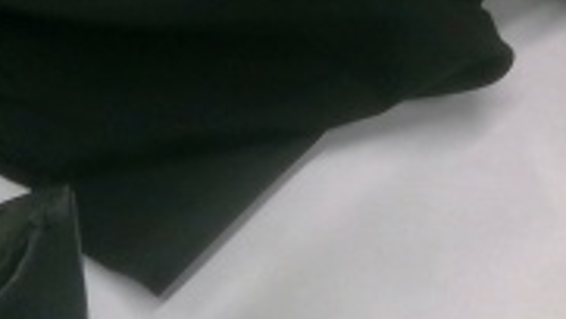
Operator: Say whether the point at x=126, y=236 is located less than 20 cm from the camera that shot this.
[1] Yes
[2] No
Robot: 1
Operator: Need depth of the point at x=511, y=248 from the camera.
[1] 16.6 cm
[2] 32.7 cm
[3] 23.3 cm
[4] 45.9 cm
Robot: 1
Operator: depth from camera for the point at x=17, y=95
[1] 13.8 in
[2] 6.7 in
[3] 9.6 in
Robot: 2
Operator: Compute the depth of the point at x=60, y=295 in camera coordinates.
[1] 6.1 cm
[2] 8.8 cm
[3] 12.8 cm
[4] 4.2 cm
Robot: 2
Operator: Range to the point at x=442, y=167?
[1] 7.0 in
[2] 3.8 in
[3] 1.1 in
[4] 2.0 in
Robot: 1
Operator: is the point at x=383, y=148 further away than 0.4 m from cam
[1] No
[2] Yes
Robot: 1
